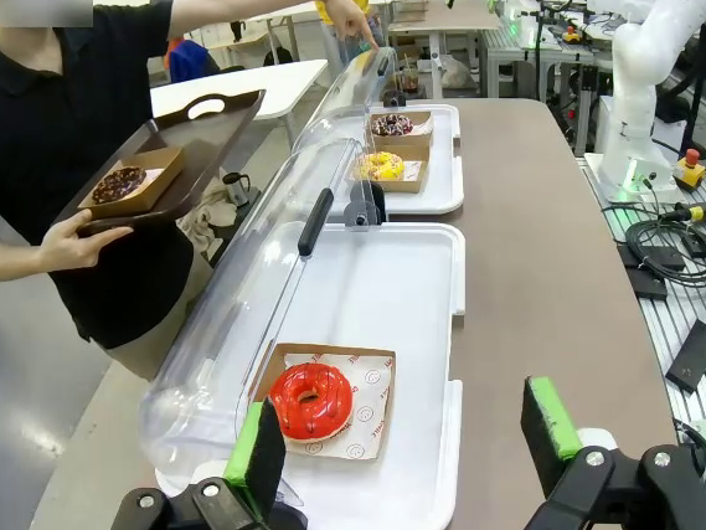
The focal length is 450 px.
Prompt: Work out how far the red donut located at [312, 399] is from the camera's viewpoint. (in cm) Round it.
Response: Maybe 46 cm.

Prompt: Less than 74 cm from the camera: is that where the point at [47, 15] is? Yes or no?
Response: Yes

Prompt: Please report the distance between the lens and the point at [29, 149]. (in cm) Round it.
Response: 48 cm, roughly.

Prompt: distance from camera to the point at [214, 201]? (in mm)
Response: That's 1762 mm.

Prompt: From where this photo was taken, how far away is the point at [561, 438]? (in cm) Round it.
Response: Approximately 9 cm.

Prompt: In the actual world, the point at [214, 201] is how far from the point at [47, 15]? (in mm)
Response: ~1354 mm

